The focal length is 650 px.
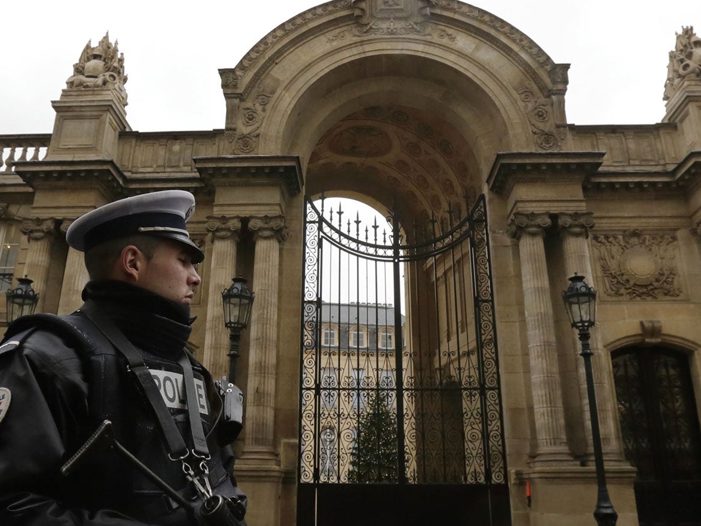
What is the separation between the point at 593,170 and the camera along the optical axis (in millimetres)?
15703

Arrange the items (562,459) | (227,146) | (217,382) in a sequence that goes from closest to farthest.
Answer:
(217,382)
(562,459)
(227,146)

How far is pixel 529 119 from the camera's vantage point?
1661 cm

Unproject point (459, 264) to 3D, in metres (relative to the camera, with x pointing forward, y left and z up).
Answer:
(18.94, -3.15, -0.01)

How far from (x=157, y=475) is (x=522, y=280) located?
555 inches

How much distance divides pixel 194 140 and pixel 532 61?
30.2 feet

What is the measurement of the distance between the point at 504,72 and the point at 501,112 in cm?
116

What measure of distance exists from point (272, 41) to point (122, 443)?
16.4m

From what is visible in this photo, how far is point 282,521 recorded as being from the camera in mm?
14131

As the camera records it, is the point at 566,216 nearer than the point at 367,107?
Yes

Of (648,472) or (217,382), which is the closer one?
(217,382)

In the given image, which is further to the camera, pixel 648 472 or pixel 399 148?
pixel 399 148

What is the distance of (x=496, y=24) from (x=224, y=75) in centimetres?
743

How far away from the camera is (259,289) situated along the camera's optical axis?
15056 mm

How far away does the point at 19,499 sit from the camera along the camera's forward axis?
5.52 feet

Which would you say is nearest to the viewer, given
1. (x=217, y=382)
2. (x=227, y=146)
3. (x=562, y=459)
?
(x=217, y=382)

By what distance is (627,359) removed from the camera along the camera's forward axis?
15999 mm

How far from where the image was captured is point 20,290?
12755mm

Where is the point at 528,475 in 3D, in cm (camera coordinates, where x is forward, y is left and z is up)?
(1406, -374, -444)

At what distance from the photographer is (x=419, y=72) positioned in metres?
17.8

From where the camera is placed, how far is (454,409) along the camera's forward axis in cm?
1833

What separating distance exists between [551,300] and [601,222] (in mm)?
2717

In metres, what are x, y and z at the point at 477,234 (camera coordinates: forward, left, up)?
(17.47, -3.38, 0.80)
